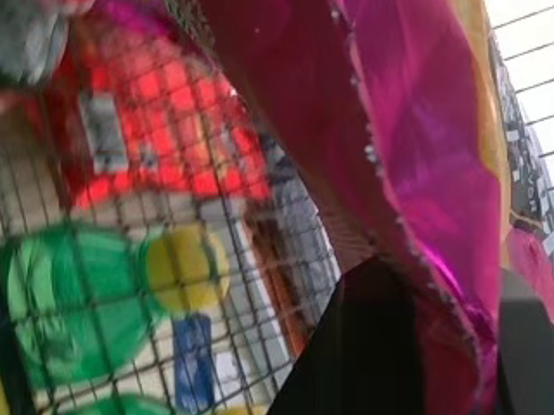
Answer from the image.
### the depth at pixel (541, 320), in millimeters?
Estimated at 67 millimeters.

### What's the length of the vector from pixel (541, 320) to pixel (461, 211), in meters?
Approximately 0.016 meters.

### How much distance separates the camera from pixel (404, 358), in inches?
Somewhere near 2.6 inches.

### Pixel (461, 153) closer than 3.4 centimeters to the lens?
No.

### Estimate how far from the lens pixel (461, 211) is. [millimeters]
About 63 millimeters.

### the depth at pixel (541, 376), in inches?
2.5 inches or so.

